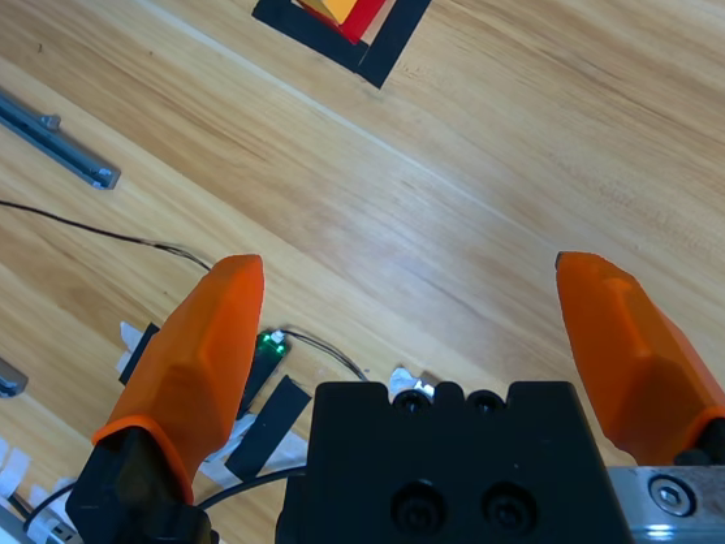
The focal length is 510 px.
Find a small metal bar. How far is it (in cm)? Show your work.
Pixel: (35, 128)
Edges: (33, 144), (53, 115)
Size in the image = √((53 - 33)² + (144 - 115)²) = 35 px
True size ≈ 2.5 cm
Distance from the camera = focal length × true size / size in the image = 510 × 2.5 / 35 = 36.4 cm
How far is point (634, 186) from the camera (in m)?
0.303
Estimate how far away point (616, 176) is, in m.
0.304
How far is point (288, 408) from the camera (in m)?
0.361
